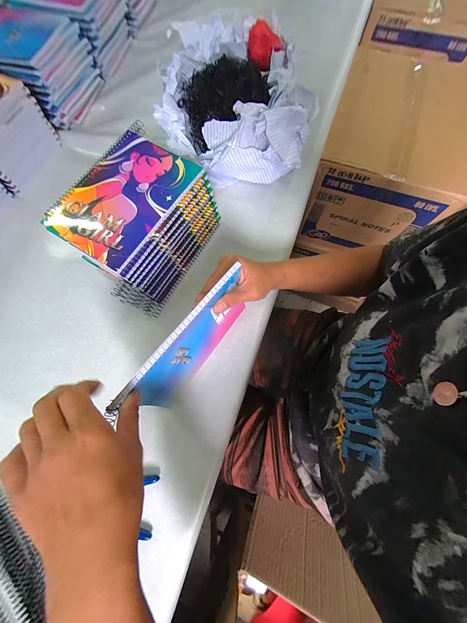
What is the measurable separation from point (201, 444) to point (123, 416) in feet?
0.558

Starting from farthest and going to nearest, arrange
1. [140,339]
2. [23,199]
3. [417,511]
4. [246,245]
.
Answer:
[23,199] > [246,245] > [140,339] > [417,511]

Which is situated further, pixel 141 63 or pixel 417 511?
pixel 141 63

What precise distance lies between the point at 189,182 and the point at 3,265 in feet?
1.300

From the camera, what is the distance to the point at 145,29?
599mm

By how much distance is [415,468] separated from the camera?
16.9 cm

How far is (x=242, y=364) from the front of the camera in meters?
0.362

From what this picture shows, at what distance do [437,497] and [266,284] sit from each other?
0.236 metres

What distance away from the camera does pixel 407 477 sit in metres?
0.173

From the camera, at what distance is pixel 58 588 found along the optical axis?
129 millimetres

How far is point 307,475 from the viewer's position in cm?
39.2

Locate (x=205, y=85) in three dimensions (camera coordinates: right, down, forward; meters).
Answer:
(-0.053, -0.431, 0.440)

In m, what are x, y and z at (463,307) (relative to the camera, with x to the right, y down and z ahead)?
(0.186, -0.004, 0.186)

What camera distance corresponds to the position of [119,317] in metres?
0.391

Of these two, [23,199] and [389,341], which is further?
[23,199]

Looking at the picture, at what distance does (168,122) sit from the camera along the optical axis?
446mm

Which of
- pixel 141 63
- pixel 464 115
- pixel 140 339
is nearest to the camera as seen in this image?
pixel 140 339

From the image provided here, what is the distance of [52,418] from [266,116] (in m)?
0.470

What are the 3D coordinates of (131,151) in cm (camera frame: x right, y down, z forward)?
(-15.5, -24.2, 35.0)

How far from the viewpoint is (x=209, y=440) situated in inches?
13.09

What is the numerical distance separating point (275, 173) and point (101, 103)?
464 millimetres

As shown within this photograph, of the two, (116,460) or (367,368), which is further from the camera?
(367,368)

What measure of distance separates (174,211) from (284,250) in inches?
8.06
